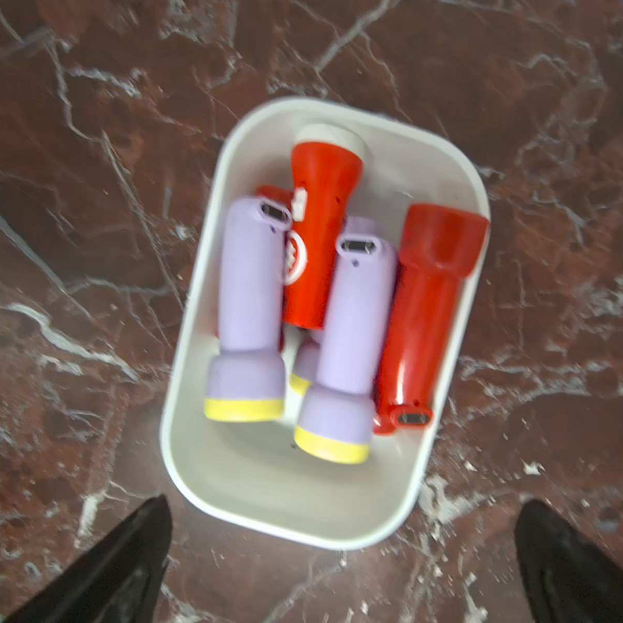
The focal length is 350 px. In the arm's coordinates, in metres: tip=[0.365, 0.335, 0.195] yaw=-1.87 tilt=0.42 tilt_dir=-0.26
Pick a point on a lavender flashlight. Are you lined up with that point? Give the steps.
Lavender flashlight: at (246, 379)
Spot straight below the gripper: (346, 404)
Error right in the picture ≈ -0.054 m
Error up in the picture ≈ 0.013 m
Picture right, in the arm's axes = (cos(yaw), sin(yaw)) = (cos(-1.87), sin(-1.87)) = (-0.295, -0.956)
Picture up, in the arm's axes = (-sin(yaw), cos(yaw)) = (0.956, -0.295)
Move = error right * picture right + error up * picture up = -0.054 * (-0.295, -0.956) + 0.013 * (0.956, -0.295) = (0.028, 0.048) m
Target = tip + move = (0.365, 0.335) + (0.028, 0.048) = (0.393, 0.383) m
Distance to move = sqrt(0.028^2 + 0.048^2) = 0.056 m
Lined up (within 0.02 m)? 0.056 >= 0.02, so no
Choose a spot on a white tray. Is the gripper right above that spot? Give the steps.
White tray: at (243, 472)
Spot straight below the gripper: (346, 404)
Error right in the picture ≈ -0.075 m
Error up in the picture ≈ -0.066 m
Picture right, in the arm's axes = (cos(yaw), sin(yaw)) = (cos(-1.87), sin(-1.87)) = (-0.295, -0.956)
Picture up, in the arm's axes = (-sin(yaw), cos(yaw)) = (0.956, -0.295)
Move = error right * picture right + error up * picture up = -0.075 * (-0.295, -0.956) + (-0.066) * (0.956, -0.295) = (-0.041, 0.091) m
Target = tip + move = (0.365, 0.335) + (-0.041, 0.091) = (0.324, 0.426) m
Distance to move = sqrt((-0.041)^2 + 0.091^2) = 0.100 m
Lined up (within 0.02 m)? 0.100 >= 0.02, so no
